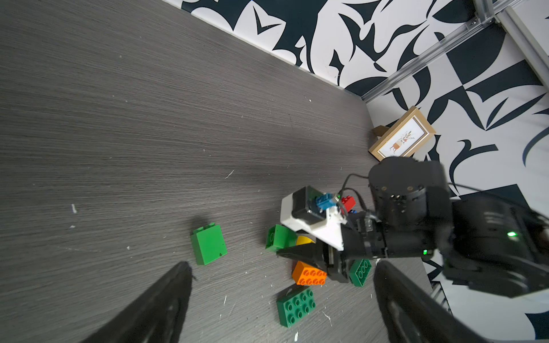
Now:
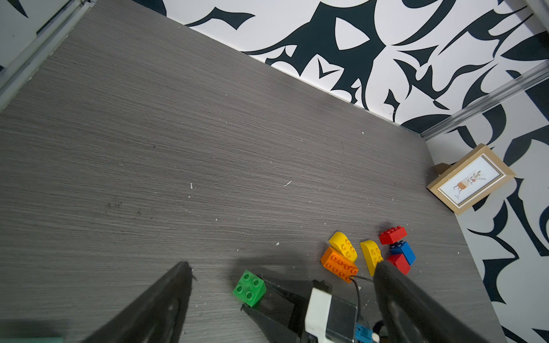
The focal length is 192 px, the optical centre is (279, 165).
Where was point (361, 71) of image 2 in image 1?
[305, 27]
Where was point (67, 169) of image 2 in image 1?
out of view
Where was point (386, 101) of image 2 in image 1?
[331, 63]
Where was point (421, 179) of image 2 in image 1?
[364, 143]
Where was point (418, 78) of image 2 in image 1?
[361, 37]
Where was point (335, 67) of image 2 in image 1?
[275, 19]
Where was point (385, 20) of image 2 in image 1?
out of view
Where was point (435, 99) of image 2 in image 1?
[375, 61]
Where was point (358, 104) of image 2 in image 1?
[304, 66]
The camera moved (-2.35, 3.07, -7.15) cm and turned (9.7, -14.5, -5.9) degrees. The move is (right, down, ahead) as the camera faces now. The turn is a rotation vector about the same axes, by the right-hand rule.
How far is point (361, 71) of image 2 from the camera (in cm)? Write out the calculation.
Same point in image 1: (305, 27)
Lens distortion: small, but non-square pixels can throw off triangulation
Depth by eye ≈ 61.3 cm
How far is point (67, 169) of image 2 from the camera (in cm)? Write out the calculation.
Same point in image 1: out of view, so can't triangulate
Depth by eye ≈ 26.0 cm
